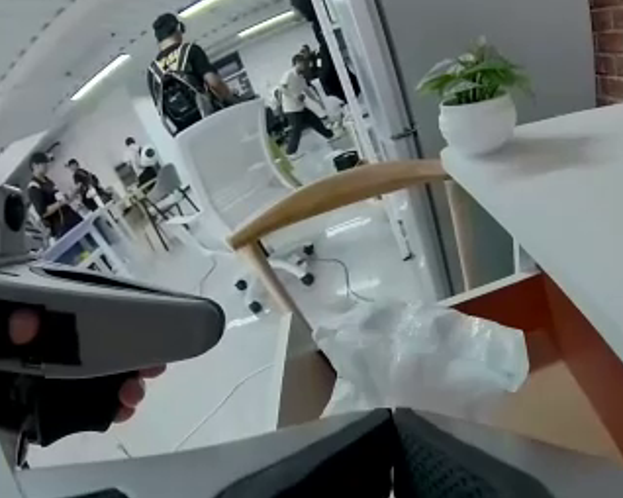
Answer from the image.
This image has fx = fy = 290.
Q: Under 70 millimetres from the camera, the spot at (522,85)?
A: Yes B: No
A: B
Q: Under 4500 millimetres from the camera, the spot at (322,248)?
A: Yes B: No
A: A
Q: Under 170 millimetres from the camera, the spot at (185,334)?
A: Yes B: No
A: A
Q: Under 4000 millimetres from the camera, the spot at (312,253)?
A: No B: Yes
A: B
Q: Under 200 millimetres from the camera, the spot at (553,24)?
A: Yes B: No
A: B
